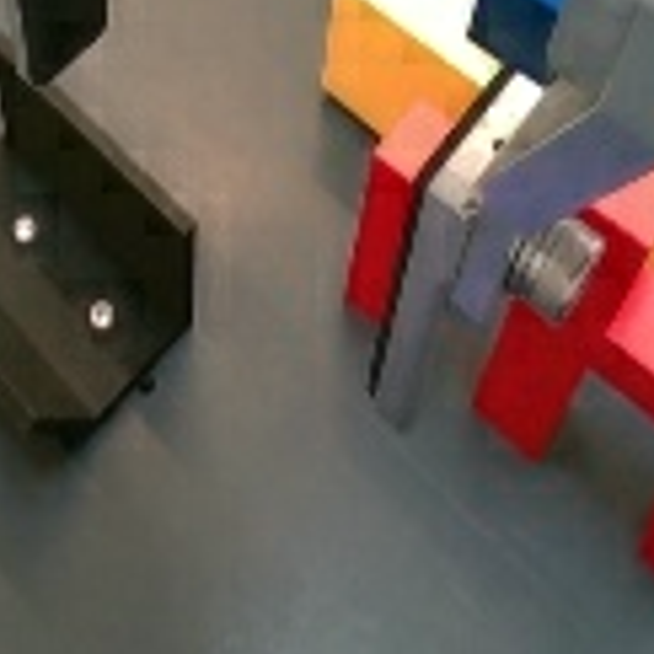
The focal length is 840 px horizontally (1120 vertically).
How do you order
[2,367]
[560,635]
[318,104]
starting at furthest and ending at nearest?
1. [318,104]
2. [560,635]
3. [2,367]

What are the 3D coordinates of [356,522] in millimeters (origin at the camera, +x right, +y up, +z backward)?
(11, -57, -329)

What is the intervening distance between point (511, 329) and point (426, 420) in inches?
1.90

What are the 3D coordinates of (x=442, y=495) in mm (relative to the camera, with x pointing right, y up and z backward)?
(44, -50, -340)

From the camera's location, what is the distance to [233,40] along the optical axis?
443 mm

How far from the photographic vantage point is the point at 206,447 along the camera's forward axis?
33.4 cm

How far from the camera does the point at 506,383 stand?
1.119 feet

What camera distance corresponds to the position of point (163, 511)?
31.8cm

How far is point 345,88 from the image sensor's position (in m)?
0.417

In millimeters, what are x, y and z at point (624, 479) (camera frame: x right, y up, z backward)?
(116, -46, -355)

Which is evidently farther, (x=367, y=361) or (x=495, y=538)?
(x=367, y=361)

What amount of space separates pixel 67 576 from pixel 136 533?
2.9cm

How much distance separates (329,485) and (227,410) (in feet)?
0.155

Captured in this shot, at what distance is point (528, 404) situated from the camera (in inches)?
13.40

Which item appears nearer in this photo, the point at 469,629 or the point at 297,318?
the point at 469,629

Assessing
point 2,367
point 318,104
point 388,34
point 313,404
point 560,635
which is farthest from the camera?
point 318,104

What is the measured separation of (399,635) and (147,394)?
0.401 feet

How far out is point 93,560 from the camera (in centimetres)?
30.5

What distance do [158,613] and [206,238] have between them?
13.7cm

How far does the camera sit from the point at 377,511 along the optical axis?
332mm

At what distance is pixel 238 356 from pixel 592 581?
0.495 feet

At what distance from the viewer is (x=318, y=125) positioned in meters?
0.422
